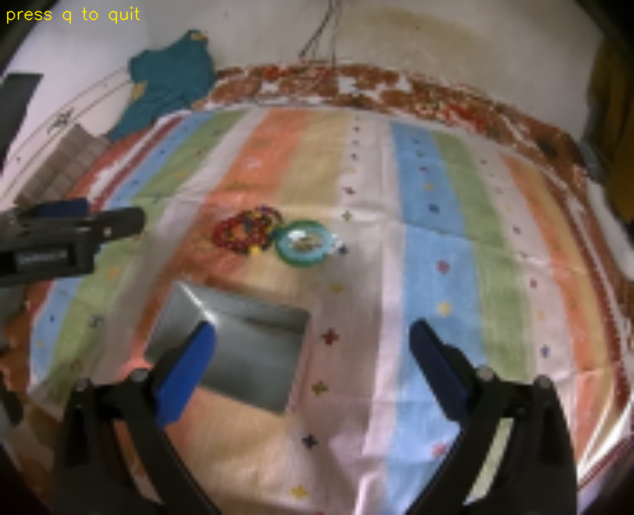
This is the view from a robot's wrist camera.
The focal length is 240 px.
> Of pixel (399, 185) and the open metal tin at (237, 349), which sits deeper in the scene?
pixel (399, 185)
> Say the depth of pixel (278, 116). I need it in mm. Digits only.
533
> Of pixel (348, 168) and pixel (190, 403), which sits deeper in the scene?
pixel (348, 168)
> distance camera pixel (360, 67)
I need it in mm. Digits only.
677
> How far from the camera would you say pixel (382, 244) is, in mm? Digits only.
315
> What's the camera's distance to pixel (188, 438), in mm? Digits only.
170
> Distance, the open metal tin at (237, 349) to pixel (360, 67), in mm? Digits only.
941
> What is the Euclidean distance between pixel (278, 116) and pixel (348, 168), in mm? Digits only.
277
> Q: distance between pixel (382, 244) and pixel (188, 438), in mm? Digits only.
328
